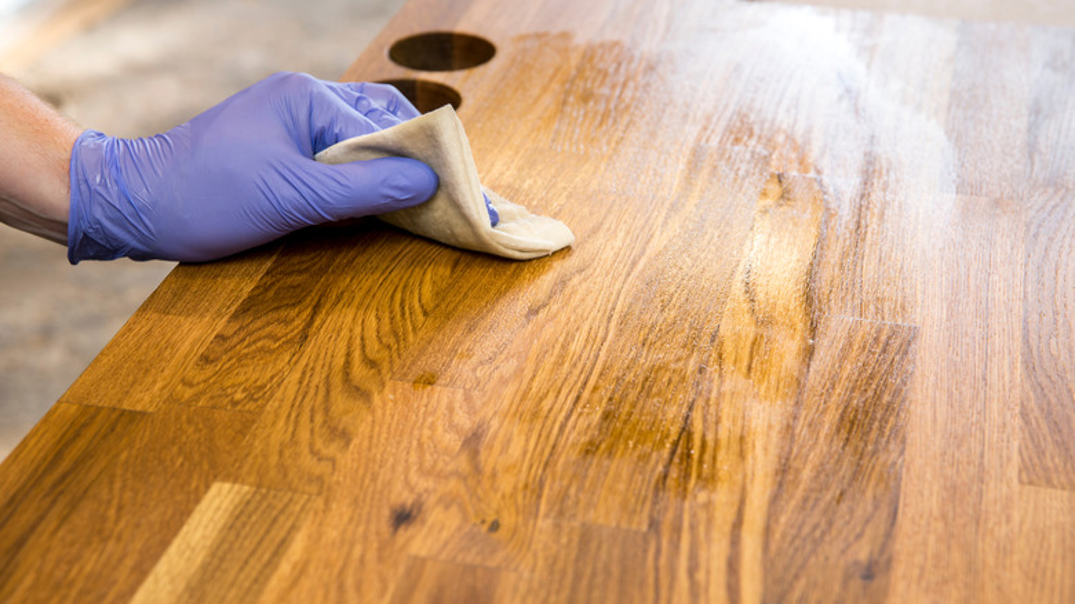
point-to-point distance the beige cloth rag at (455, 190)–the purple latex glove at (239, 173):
10.4 centimeters.
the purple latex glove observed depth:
67.1 centimeters.
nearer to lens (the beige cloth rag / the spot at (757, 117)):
The beige cloth rag.
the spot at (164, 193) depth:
67.9 centimeters.
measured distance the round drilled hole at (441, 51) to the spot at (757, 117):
21.6 centimeters.
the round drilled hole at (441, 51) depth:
88.2 centimeters.
